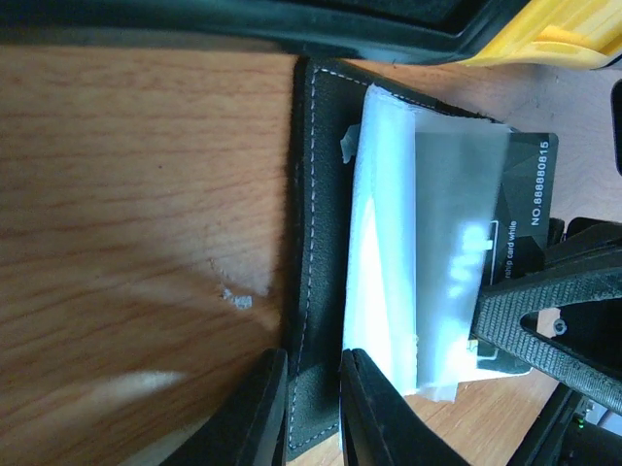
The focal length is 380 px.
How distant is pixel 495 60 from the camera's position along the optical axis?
0.087 m

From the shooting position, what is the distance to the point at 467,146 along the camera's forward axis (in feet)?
0.360

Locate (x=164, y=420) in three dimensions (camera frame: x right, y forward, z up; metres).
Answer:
(-0.030, 0.078, -0.039)

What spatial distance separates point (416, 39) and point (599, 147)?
0.352m

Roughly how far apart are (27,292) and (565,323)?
173mm

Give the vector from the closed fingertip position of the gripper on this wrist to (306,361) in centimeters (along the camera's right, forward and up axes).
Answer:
(-0.2, 0.5, 0.1)

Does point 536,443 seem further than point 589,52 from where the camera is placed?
Yes

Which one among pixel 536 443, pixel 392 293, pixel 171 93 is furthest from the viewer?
pixel 536 443

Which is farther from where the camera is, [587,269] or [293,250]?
[587,269]

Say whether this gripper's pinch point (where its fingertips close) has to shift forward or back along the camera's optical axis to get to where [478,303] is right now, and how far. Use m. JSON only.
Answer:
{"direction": "forward", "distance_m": 0.027}

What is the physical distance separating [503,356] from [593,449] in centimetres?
35.9

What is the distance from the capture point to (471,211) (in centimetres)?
11.4

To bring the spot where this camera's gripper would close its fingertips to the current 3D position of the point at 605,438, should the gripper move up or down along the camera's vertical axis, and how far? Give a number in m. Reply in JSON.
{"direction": "down", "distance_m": 0.170}

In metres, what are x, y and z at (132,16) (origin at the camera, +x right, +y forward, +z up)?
(-0.016, 0.034, 0.020)

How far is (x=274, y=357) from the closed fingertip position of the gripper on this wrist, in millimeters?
14

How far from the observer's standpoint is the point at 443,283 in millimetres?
119

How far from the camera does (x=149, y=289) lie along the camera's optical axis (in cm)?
7.1

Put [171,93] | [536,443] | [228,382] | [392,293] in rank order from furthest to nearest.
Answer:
[536,443], [392,293], [228,382], [171,93]

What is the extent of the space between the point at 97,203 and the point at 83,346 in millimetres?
25

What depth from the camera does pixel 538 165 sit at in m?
0.116

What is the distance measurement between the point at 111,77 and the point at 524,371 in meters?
0.154

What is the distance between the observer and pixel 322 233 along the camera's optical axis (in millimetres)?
96

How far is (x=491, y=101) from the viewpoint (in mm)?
161

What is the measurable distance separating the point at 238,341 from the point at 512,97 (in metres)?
0.168

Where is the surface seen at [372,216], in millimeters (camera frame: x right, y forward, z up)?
(17, 101, 5)

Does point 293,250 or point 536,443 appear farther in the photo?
point 536,443

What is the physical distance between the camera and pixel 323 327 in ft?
0.332
